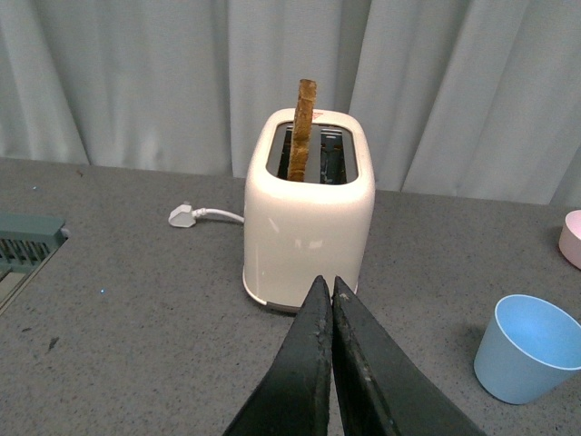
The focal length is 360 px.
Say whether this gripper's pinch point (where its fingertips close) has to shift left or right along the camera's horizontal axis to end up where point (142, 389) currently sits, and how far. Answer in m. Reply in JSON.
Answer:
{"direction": "left", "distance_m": 0.147}

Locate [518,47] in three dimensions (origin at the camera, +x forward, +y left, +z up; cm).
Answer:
(49.3, -31.4, 24.1)

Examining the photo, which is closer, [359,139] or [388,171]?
[359,139]

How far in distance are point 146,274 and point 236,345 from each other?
0.158 m

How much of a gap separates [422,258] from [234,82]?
0.385 metres

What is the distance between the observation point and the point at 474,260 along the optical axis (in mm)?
514

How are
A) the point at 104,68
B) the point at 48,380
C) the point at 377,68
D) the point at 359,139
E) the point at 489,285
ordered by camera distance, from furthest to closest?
the point at 104,68 > the point at 377,68 > the point at 489,285 > the point at 359,139 > the point at 48,380

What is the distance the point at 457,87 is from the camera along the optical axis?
20.32 inches

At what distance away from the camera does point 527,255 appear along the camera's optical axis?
1.737 feet

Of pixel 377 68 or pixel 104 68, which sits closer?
pixel 377 68

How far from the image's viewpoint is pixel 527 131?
21.97 inches

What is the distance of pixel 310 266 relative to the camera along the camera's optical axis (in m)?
0.363

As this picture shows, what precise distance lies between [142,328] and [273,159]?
229 mm

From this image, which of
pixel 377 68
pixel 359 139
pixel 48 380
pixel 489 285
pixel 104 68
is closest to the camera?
pixel 48 380

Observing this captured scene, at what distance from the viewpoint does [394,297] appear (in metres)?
0.447

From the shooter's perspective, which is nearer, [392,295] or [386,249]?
[392,295]

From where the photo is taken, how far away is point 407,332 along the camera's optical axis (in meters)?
0.405

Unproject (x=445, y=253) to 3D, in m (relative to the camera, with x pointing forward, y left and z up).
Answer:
(0.521, -0.224, -0.044)

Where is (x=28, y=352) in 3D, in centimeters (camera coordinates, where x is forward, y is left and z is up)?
(35.9, 26.2, -13.0)

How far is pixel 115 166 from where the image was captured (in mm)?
676

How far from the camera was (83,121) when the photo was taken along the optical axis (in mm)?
633

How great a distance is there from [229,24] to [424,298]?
1.502ft

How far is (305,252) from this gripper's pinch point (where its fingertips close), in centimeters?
25.1

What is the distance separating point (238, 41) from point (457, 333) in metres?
0.483

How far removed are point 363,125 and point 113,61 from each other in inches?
16.05

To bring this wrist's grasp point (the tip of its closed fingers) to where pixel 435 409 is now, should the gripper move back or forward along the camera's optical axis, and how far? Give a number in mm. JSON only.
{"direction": "back", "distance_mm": 43}

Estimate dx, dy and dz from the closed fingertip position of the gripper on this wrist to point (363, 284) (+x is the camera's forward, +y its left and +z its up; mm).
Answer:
(360, -83, -60)
